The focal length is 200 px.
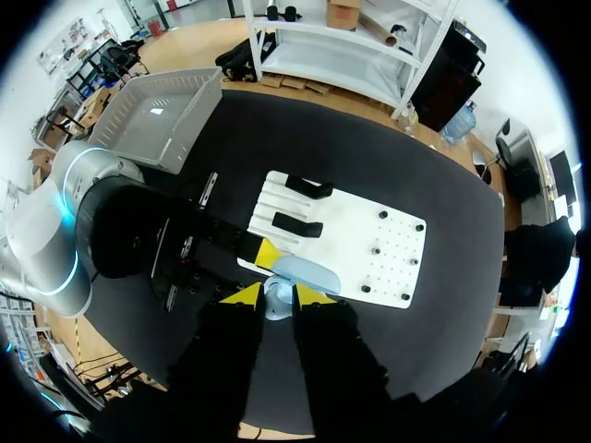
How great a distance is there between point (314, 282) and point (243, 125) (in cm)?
32.7

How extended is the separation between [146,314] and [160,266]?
0.248 m

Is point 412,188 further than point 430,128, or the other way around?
point 430,128

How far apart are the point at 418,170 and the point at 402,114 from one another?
4.006 feet

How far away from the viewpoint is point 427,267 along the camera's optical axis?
0.275m

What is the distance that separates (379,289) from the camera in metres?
0.267

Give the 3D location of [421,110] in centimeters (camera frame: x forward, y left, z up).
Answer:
(110.1, -109.5, 83.9)

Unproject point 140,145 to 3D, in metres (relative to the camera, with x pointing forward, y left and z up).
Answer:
(0.349, 0.339, 0.166)

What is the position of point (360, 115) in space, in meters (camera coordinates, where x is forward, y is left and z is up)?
(1.217, -0.557, 0.727)

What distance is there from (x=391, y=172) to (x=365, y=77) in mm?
1367

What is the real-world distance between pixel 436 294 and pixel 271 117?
469 mm

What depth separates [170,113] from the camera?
1.197 feet

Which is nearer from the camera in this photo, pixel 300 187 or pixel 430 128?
pixel 300 187

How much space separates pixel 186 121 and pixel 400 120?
1.494m

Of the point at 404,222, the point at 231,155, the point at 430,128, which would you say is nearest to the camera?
the point at 404,222

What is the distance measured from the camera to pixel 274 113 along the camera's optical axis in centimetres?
34.8

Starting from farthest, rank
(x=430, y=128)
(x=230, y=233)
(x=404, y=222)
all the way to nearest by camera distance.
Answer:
(x=430, y=128) → (x=404, y=222) → (x=230, y=233)

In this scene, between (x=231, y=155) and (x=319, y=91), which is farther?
(x=319, y=91)

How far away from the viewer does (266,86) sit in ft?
4.241

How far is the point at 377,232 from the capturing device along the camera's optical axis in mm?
287

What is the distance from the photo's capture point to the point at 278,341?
256 millimetres

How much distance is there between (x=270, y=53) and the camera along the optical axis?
122.9cm

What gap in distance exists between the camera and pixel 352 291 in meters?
0.268
